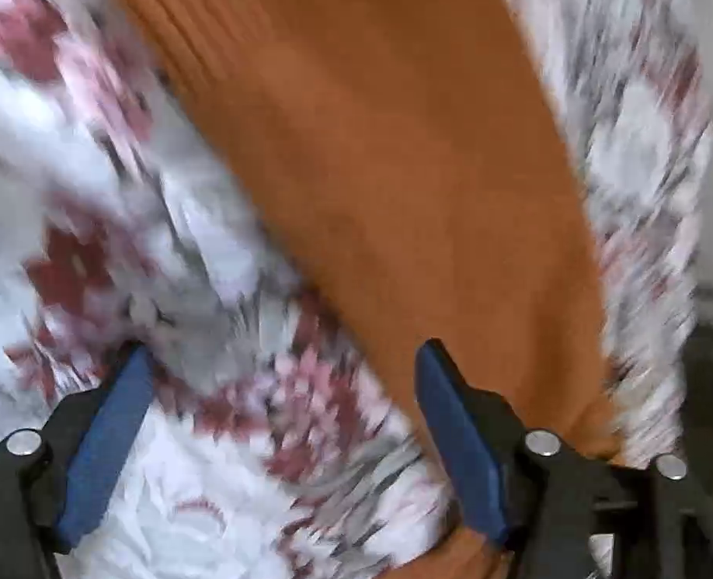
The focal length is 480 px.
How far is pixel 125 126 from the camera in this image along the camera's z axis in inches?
4.50

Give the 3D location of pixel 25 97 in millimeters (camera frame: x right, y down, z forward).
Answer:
(-83, -47, 93)

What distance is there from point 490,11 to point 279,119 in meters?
0.109

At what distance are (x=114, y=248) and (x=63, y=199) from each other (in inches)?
0.87

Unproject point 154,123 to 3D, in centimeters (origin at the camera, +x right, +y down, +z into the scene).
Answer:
(-5.5, -4.5, 11.9)

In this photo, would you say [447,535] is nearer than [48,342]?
No

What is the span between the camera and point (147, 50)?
107 mm

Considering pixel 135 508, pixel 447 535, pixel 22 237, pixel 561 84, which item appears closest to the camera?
pixel 22 237

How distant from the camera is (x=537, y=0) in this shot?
7.60 inches

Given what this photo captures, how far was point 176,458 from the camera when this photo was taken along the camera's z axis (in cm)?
17.0

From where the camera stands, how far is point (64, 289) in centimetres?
12.2

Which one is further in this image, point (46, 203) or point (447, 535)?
point (447, 535)

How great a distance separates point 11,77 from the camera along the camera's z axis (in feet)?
0.289

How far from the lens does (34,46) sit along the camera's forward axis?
8.8cm

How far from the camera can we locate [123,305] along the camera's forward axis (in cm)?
13.6

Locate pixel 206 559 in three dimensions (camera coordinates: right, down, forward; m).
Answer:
(-0.065, 0.132, 0.196)

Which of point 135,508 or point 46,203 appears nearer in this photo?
point 46,203

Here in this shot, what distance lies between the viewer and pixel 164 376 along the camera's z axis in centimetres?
15.4

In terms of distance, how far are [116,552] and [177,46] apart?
0.196 metres

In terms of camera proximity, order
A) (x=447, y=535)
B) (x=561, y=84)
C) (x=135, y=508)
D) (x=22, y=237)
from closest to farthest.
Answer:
(x=22, y=237) → (x=135, y=508) → (x=561, y=84) → (x=447, y=535)

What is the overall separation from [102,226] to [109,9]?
62mm

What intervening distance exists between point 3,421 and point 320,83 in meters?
0.149
